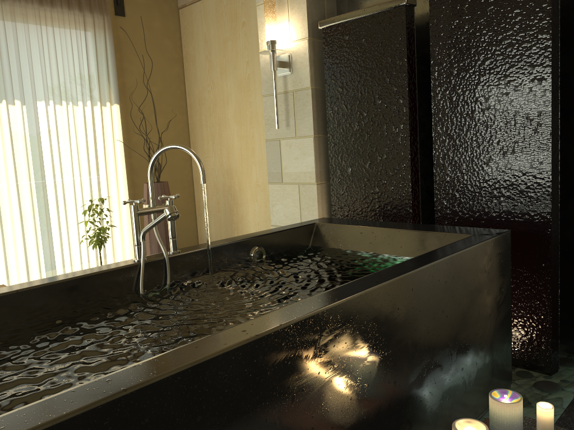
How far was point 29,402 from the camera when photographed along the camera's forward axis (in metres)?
1.11

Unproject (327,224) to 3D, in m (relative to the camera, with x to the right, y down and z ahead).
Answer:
(0.22, 0.09, 2.67)

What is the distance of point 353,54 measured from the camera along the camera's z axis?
2946 millimetres

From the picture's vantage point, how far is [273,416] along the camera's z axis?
1.16 meters

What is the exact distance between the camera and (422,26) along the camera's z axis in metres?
2.93

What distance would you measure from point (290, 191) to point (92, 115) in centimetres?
182

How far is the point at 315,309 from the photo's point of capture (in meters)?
1.26

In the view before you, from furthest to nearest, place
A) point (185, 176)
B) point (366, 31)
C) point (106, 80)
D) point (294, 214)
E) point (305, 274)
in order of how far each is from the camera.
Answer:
point (185, 176)
point (106, 80)
point (294, 214)
point (366, 31)
point (305, 274)

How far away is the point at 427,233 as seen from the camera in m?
2.25

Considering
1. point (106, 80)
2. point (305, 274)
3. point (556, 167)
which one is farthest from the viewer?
point (106, 80)

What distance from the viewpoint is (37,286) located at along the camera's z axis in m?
1.70

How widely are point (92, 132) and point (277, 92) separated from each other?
1.71 metres

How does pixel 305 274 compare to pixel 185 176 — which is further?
pixel 185 176

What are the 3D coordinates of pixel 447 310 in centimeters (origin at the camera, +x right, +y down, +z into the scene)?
(57, 37, 176)

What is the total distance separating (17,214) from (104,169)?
75 cm

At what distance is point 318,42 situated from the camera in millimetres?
3216

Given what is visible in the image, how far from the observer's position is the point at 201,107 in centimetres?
455

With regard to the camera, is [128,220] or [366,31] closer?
[366,31]

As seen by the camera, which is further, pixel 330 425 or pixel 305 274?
pixel 305 274

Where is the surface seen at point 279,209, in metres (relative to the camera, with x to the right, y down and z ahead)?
(-0.05, 0.02, 3.53)

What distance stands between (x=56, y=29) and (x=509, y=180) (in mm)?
3397

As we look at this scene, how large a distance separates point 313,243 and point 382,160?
66cm

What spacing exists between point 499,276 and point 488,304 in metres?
0.15
